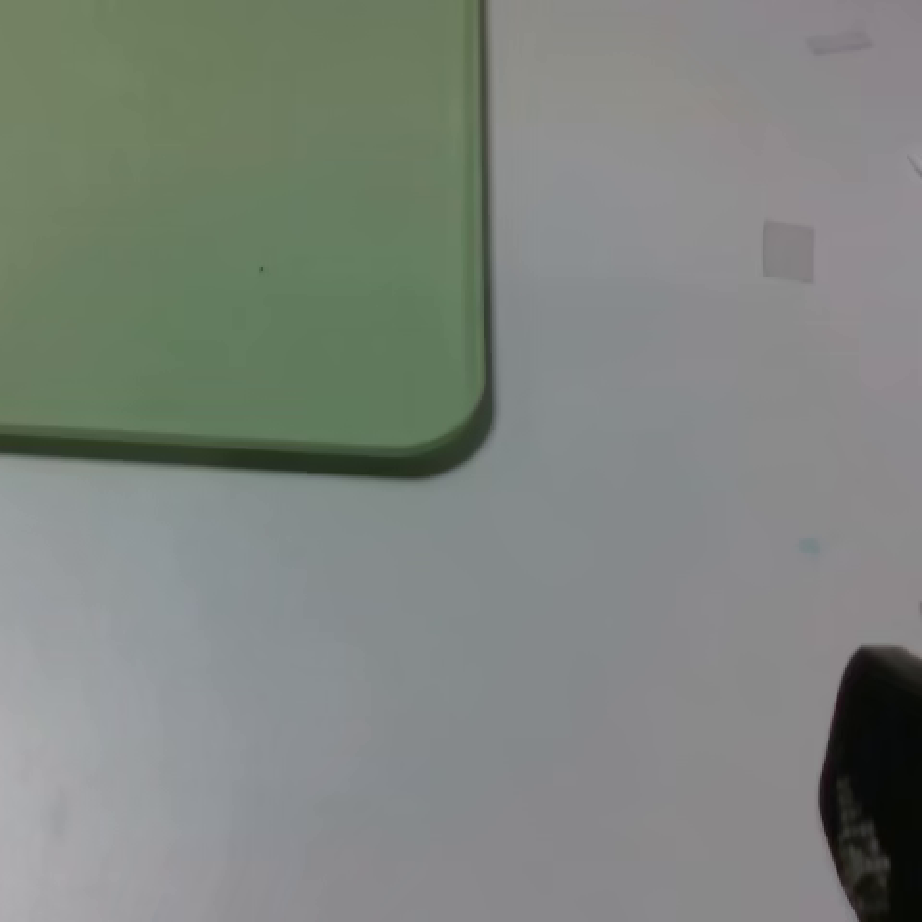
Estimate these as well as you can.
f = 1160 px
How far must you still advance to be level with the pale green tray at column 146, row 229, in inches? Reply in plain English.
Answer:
Ignoring sideways offset, the pale green tray at column 146, row 229 is ahead of the fingertips along the gripper's pointing direction by 13.4 in.
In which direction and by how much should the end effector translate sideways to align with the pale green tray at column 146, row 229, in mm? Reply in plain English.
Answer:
Laterally, the pale green tray at column 146, row 229 lies away from the gripper tips by 66 mm left.
